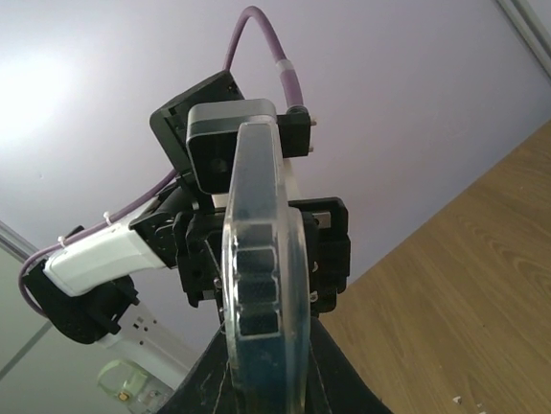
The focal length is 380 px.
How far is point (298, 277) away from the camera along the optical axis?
0.213 feet

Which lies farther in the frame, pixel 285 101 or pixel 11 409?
pixel 11 409

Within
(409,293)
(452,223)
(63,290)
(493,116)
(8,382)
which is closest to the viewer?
(63,290)

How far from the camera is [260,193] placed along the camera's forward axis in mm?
73

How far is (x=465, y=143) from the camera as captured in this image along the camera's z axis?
2.472 feet

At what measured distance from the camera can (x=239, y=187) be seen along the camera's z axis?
0.250ft

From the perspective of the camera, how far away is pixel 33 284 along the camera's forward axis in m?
0.429

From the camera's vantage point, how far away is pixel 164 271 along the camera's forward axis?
2.745ft

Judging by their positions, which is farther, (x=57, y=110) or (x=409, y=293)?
(x=57, y=110)

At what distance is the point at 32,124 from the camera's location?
718mm

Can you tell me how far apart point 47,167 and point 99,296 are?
0.419 m

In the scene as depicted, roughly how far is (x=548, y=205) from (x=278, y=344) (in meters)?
0.628

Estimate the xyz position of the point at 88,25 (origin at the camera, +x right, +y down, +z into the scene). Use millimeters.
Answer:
(-335, -326, 662)

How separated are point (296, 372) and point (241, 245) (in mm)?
24

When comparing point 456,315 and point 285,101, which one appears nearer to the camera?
point 456,315

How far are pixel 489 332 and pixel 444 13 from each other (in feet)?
1.789

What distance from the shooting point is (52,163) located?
74.7 centimetres

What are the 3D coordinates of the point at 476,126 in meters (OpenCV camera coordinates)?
(0.398, -0.158, 0.744)

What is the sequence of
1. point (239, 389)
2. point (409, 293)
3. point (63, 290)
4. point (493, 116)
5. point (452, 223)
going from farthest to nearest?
point (493, 116) > point (452, 223) > point (409, 293) > point (63, 290) > point (239, 389)

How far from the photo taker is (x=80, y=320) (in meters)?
0.449

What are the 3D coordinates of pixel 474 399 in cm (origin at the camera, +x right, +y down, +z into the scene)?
(22.9, 22.0, 42.8)

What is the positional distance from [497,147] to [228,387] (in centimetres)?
84.4

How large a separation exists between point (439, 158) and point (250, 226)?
0.783 meters
